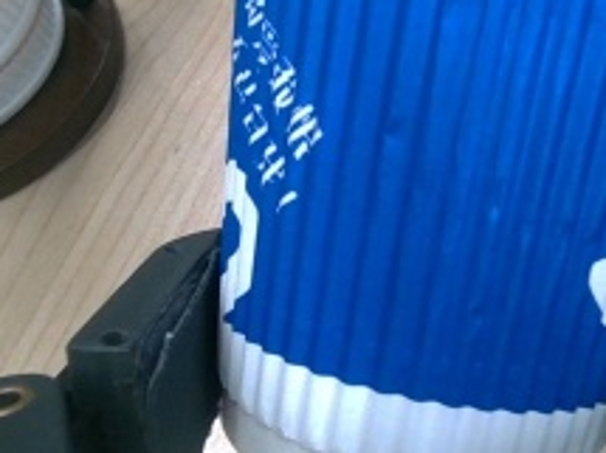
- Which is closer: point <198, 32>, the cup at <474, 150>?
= cup at <474, 150>
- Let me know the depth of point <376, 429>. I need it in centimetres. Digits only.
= 6.6
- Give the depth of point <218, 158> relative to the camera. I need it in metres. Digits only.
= 0.180
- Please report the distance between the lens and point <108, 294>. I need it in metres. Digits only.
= 0.166
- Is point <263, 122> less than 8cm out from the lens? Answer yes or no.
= yes
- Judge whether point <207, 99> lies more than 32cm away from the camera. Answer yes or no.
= no
